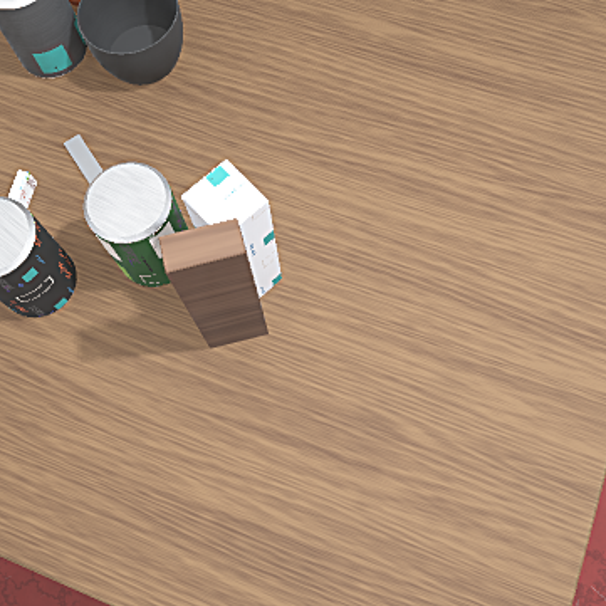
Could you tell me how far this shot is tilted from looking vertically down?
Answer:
19 deg.
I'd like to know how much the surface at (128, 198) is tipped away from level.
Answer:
0 deg.
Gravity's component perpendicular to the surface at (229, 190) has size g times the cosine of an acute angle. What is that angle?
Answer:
0 deg.
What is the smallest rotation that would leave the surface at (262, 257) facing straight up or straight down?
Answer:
90 deg.
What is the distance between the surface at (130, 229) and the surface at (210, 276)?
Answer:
4.5 in.
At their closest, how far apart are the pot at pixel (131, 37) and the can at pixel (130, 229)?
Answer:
5.6 in.
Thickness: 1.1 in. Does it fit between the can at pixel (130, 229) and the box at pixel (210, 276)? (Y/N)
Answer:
Y.
